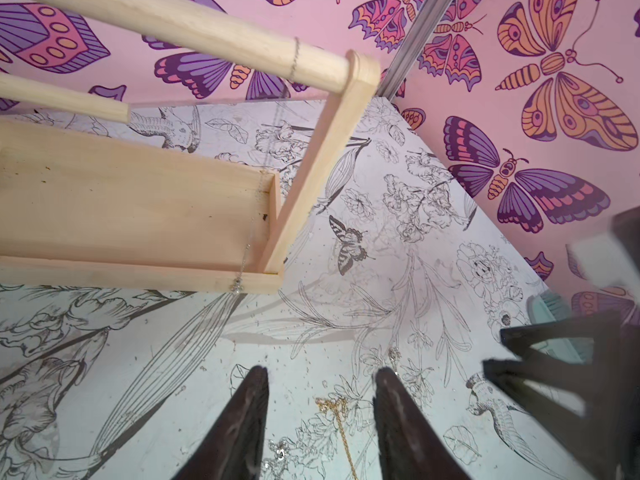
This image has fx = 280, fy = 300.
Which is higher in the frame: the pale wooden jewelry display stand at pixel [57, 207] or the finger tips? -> The pale wooden jewelry display stand at pixel [57, 207].
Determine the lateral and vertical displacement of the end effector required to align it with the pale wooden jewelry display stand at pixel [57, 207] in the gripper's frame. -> Left by 10.7 inches, down by 1.2 inches.
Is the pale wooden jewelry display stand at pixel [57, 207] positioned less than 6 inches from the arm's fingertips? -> No.
